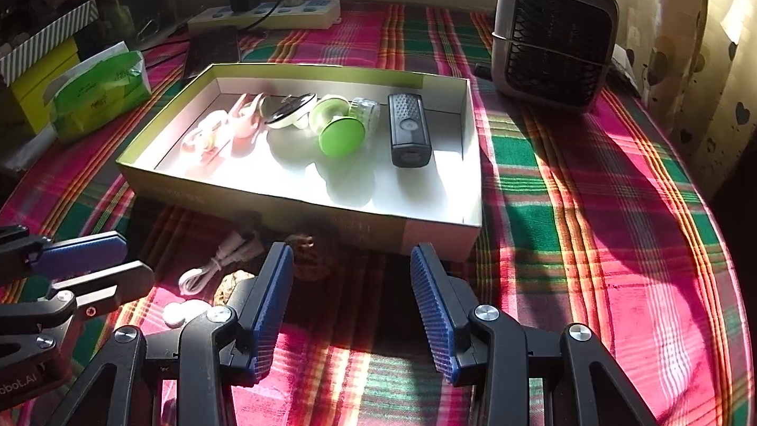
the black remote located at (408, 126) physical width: 26mm
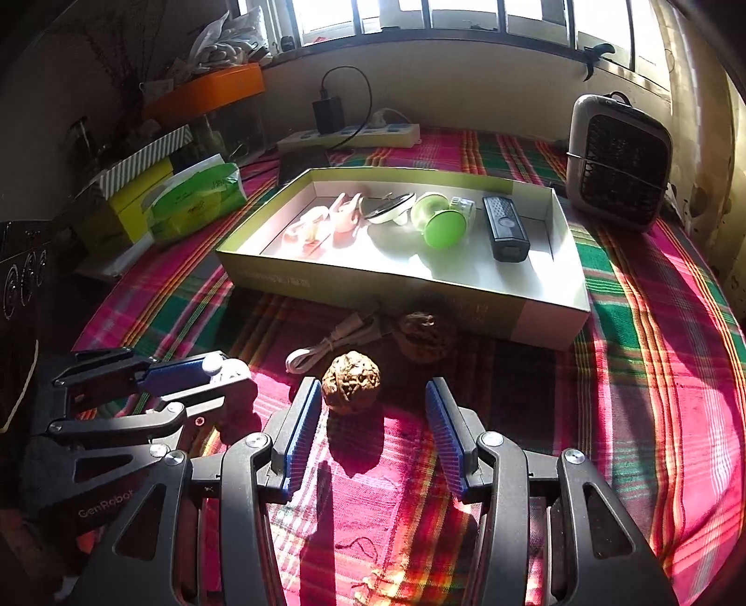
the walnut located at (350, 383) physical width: 26mm
